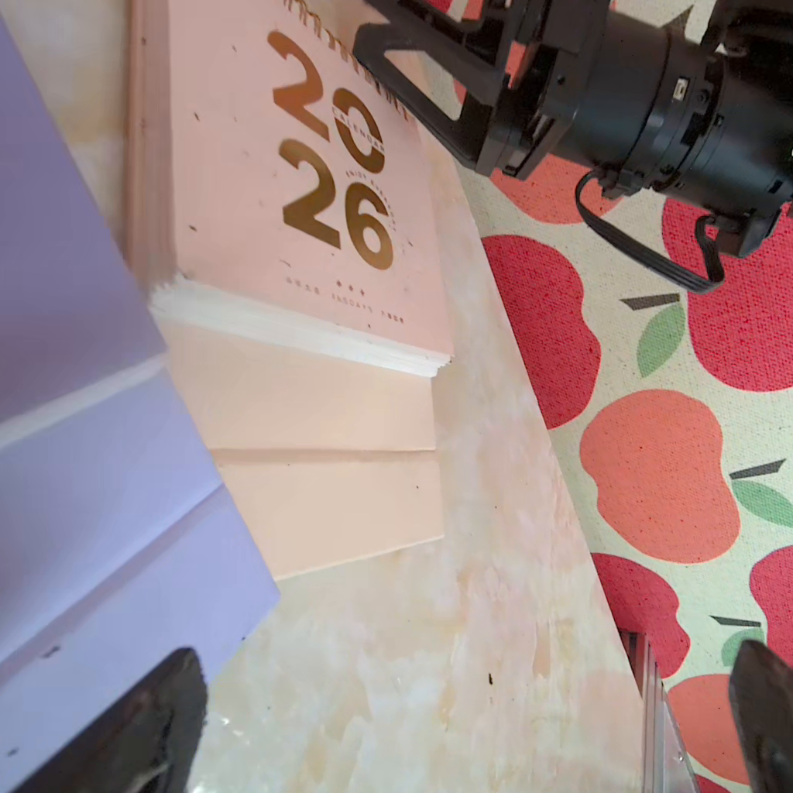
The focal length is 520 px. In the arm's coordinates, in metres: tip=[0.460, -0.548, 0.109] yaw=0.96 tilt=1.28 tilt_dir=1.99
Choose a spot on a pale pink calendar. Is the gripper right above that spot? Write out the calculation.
Pale pink calendar: at (240, 159)
Going straight down, the gripper lands at: (168, 669)
Error right in the image ≈ -0.025 m (as if seen from straight overhead; perspective puts the point's pixel right of the landing spot)
Error up in the image ≈ 0.141 m
Image right, in the arm's axes = (cos(yaw), sin(yaw)) = (cos(0.96), sin(0.96)) = (0.574, 0.819)
Image up, in the arm's axes = (-sin(yaw), cos(yaw)) = (-0.819, 0.574)
Move = error right × image right + error up × image up = -0.025 × (0.574, 0.819) + 0.141 × (-0.819, 0.574) = (-0.130, 0.060) m
New position = tip + move = (0.460, -0.548) + (-0.130, 0.060) = (0.330, -0.488) m
Length of the move = √((-0.130)² + 0.060²) = 0.143 m
Lined up (within 0.02 m)? 0.143 ≥ 0.02, so no
